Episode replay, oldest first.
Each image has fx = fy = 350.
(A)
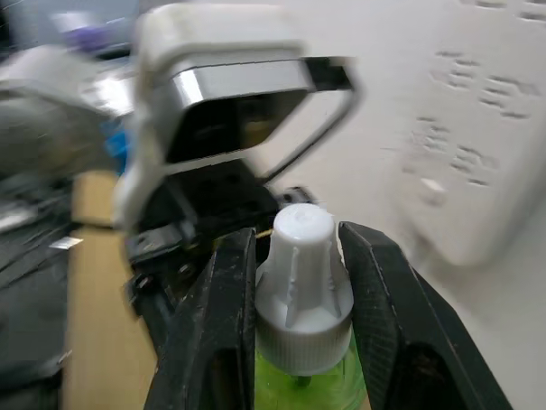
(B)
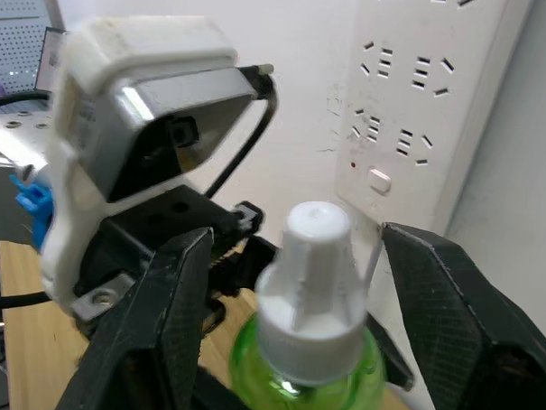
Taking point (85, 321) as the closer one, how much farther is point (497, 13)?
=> 1.6in.
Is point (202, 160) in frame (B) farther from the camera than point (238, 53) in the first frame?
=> Yes.
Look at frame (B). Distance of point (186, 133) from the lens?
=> 4.0in.
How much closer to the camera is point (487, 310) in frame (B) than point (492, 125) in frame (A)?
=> 5.5in.
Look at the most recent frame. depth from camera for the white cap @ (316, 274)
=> 3.3in.
